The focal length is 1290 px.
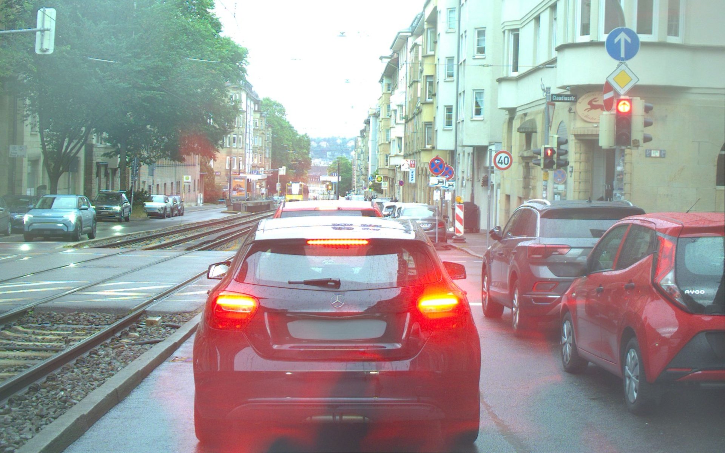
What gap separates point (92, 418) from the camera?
8.71 m

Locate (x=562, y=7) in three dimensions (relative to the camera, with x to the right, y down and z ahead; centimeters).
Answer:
(648, -680, 4132)

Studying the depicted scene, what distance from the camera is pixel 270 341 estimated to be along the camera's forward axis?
7.53m

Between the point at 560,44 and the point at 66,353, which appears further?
the point at 560,44

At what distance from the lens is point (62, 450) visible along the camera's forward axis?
25.3ft

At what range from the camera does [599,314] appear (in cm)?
1072

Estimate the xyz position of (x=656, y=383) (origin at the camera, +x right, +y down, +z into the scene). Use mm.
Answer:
(2054, 1111, 8953)

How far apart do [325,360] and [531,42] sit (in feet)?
136

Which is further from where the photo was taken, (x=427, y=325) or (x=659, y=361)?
(x=659, y=361)

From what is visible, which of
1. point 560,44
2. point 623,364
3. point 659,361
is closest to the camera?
point 659,361

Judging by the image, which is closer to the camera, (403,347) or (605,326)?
(403,347)

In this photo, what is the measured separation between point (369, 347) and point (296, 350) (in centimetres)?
42

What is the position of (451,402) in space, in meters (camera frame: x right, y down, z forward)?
(0.54, 1.05, 7.58)

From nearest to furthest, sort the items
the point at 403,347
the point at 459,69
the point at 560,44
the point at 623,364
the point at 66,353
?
the point at 403,347 → the point at 623,364 → the point at 66,353 → the point at 560,44 → the point at 459,69

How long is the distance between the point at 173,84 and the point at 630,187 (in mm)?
29794

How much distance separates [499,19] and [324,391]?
50.5m

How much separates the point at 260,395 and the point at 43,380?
13.2 feet

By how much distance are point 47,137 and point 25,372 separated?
195 feet

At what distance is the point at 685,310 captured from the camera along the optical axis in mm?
9059

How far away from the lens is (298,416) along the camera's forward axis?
7502mm

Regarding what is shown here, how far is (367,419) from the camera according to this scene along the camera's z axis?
754 cm

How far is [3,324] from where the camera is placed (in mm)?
15295

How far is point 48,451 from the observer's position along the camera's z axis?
7447 mm
